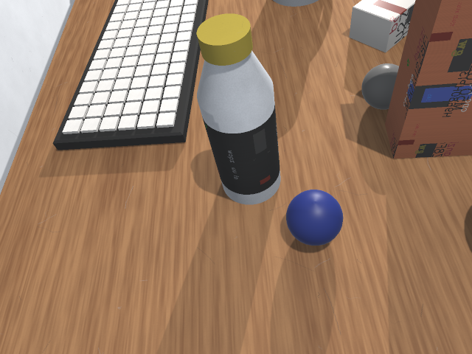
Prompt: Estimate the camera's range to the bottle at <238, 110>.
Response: 22.6 cm

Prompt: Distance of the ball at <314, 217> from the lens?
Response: 25.1 cm

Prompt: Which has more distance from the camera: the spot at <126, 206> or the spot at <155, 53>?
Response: The spot at <155, 53>

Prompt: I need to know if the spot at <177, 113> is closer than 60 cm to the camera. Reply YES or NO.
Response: YES

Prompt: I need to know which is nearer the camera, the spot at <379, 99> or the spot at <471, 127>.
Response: The spot at <471, 127>

